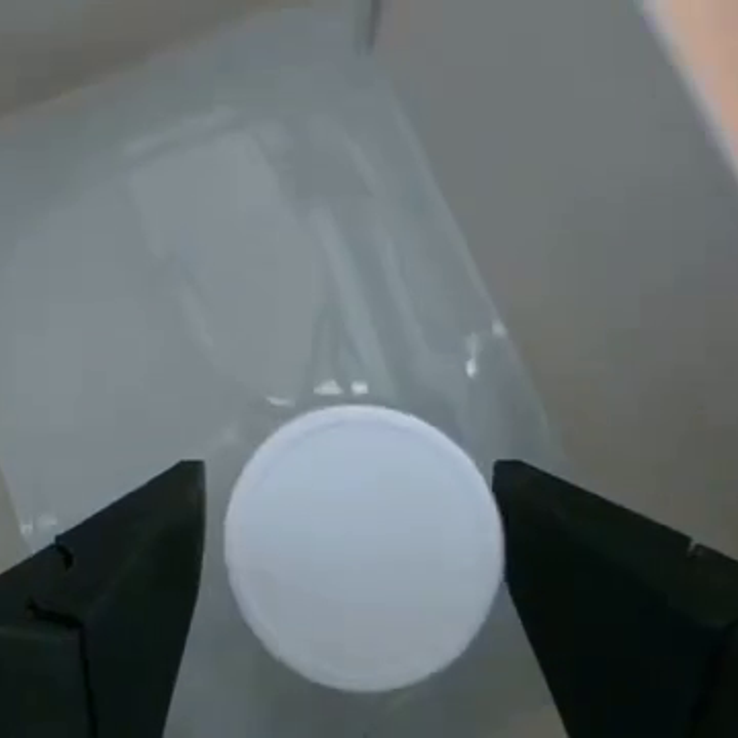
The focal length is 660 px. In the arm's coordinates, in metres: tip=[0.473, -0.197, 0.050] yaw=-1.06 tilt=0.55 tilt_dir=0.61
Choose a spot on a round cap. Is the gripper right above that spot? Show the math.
Round cap: at (236, 554)
Where the gripper would land: (346, 484)
Gap right in the image: about -0.015 m
Gap up in the image: about -0.009 m
Image right, in the arm's axes = (cos(yaw), sin(yaw)) = (cos(-1.06), sin(-1.06)) = (0.489, -0.872)
Image up, in the arm's axes = (-sin(yaw), cos(yaw)) = (0.872, 0.489)
Move = gap right * image right + gap up * image up = -0.015 * (0.489, -0.872) + (-0.009) * (0.872, 0.489) = (-0.015, 0.009) m
New position = tip + move = (0.473, -0.197) + (-0.015, 0.009) = (0.458, -0.188) m
Distance to move = sqrt((-0.015)^2 + 0.009^2) = 0.017 m
Lined up (within 0.02 m)? 0.017 < 0.02, so yes
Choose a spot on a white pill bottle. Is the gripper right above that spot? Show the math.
White pill bottle: at (365, 544)
Where the gripper would land: (346, 484)
Gap right in the image: about 0.001 m
Gap up in the image: about -0.008 m
Image right, in the arm's axes = (cos(yaw), sin(yaw)) = (cos(-1.06), sin(-1.06)) = (0.489, -0.872)
Image up, in the arm's axes = (-sin(yaw), cos(yaw)) = (0.872, 0.489)
Move = gap right * image right + gap up * image up = 0.001 * (0.489, -0.872) + (-0.008) * (0.872, 0.489) = (-0.006, -0.005) m
New position = tip + move = (0.473, -0.197) + (-0.006, -0.005) = (0.467, -0.202) m
Distance to move = sqrt((-0.006)^2 + (-0.005)^2) = 0.008 m
Lined up (within 0.02 m)? 0.008 < 0.02, so yes
